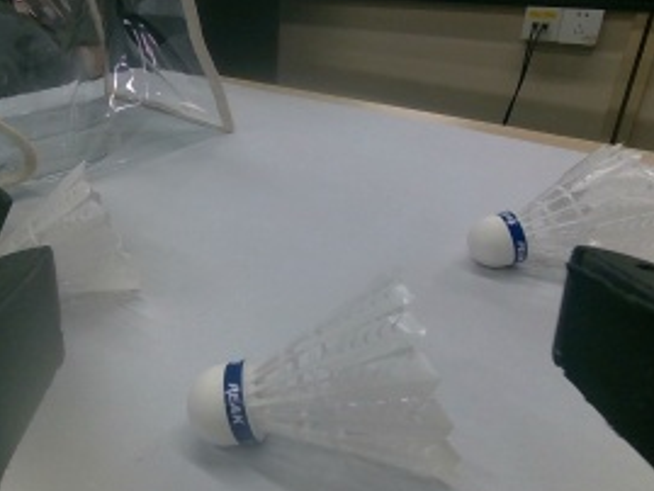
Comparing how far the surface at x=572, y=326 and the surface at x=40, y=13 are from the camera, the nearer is the surface at x=572, y=326.
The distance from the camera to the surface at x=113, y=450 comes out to 167 millimetres.
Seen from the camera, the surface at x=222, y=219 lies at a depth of 311 millimetres.
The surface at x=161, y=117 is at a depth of 487 millimetres.
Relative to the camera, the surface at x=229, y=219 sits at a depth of 312 millimetres.
